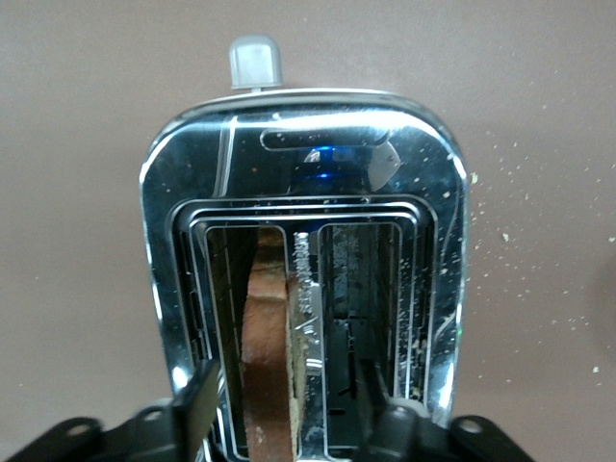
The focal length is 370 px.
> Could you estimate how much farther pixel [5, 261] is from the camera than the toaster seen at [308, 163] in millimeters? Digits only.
228
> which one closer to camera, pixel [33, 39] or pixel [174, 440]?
pixel [174, 440]
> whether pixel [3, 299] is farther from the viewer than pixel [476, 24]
Yes
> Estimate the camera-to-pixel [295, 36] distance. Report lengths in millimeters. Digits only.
305
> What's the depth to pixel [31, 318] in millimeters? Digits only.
403
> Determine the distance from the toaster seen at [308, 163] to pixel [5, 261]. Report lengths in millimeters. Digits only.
393
